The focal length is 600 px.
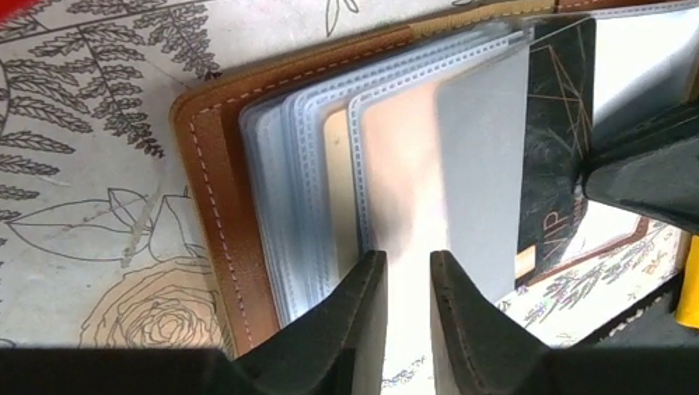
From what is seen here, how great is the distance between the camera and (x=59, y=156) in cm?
11.5

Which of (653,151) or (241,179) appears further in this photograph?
(653,151)

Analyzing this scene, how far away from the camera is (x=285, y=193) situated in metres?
0.130

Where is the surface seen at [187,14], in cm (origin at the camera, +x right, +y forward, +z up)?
(-3.0, 11.4, 3.4)

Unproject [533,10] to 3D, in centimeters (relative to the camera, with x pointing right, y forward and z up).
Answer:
(4.9, 15.6, 5.0)

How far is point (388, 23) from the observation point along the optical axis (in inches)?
5.41

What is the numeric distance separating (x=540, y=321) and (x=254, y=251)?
0.151 meters

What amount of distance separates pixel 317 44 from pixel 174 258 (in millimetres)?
56

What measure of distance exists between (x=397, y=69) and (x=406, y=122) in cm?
1.4

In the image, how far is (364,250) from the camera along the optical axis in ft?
0.493

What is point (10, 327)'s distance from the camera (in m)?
0.126

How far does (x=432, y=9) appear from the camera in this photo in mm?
142

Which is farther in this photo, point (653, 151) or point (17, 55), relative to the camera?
point (653, 151)

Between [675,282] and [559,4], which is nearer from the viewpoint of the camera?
[559,4]

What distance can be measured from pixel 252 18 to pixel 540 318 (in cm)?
17.9

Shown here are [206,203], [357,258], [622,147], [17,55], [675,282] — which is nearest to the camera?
[17,55]

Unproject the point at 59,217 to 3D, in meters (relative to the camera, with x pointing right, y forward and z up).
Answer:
(-0.054, 0.120, -0.004)

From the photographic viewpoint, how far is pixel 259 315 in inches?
5.86

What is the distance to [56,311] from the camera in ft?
0.424

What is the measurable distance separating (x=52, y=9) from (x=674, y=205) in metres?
0.171

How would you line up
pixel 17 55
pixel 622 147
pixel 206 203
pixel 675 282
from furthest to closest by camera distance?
pixel 675 282
pixel 622 147
pixel 206 203
pixel 17 55

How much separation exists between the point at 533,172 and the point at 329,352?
0.106 m

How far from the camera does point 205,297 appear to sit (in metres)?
0.148
